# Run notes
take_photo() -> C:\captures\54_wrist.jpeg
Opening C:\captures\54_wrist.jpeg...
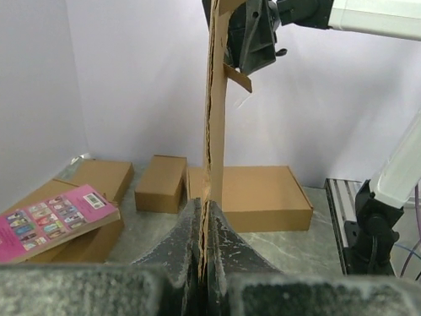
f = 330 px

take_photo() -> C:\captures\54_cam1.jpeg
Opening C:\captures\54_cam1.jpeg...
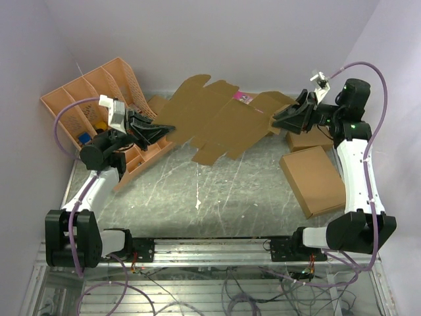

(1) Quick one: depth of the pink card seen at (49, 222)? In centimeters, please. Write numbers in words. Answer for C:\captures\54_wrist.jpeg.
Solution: fifty-six centimetres
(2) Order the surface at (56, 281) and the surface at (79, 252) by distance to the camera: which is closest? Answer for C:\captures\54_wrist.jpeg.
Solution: the surface at (56, 281)
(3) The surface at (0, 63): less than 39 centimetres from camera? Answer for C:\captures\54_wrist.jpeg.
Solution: no
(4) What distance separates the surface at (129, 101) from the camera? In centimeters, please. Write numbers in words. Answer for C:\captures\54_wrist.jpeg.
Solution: ninety-two centimetres
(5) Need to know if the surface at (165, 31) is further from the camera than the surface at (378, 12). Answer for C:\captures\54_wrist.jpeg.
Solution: yes
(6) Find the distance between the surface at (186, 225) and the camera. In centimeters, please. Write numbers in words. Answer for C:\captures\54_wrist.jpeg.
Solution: eleven centimetres
